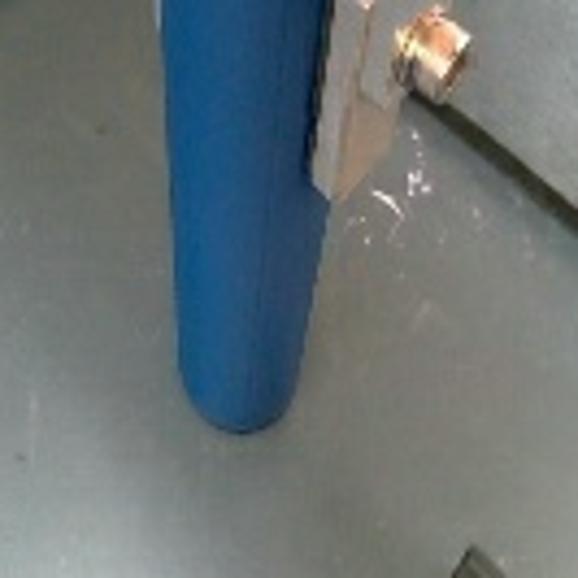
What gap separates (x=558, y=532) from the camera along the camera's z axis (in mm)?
220

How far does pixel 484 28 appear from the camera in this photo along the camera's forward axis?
0.266 metres

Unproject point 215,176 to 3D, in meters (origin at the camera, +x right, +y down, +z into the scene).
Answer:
(-0.016, -0.018, 0.142)

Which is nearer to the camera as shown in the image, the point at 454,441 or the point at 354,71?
the point at 354,71

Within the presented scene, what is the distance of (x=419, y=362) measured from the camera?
0.237m

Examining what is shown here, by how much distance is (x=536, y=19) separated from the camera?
0.851ft

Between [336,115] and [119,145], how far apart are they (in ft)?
0.507

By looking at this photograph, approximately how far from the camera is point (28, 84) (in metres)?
0.265

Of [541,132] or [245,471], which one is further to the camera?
[541,132]

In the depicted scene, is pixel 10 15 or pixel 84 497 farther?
pixel 10 15

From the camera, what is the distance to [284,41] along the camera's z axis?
11.7cm

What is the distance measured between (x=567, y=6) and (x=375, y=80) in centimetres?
17.0

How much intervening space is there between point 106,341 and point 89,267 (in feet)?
0.077

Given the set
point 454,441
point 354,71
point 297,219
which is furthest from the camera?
point 454,441

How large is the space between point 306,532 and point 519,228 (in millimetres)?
122

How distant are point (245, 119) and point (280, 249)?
34 mm

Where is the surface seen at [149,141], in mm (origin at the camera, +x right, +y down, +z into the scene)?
(-55, -43, 261)

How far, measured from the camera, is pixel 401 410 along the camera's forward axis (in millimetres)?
229

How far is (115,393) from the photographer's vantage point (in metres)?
0.218

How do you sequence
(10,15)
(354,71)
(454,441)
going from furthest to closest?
(10,15) > (454,441) > (354,71)

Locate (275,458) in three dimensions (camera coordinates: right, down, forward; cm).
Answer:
(-0.5, 3.9, 21.7)

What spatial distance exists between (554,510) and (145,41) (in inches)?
7.95

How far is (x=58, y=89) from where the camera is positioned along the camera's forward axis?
10.46 inches
